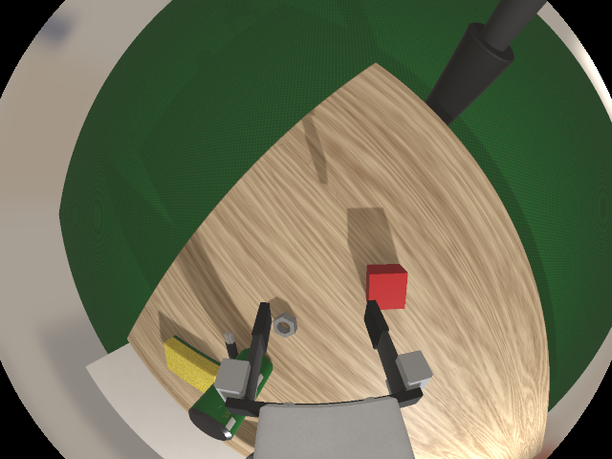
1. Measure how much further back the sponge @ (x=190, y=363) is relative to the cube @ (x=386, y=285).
Behind the cube @ (x=386, y=285), at a greater camera distance, sits the sponge @ (x=190, y=363), by 7.2 centimeters.
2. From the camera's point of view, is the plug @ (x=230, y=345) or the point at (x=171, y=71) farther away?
Out of the point at (x=171, y=71) and the plug @ (x=230, y=345), the one further from the camera is the point at (x=171, y=71).
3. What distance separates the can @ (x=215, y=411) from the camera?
The range from the camera to the can @ (x=215, y=411) is 13.0 centimeters.
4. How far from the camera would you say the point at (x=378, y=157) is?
Relative to the camera, the point at (x=378, y=157) sits at a depth of 20.1 centimeters.
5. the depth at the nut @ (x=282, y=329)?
From the lens, the nut @ (x=282, y=329) is about 23.2 centimeters away.
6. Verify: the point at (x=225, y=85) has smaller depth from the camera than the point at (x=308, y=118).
No.
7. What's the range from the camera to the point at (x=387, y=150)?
Along the camera's viewing axis, the point at (x=387, y=150) is 19.8 centimeters out.
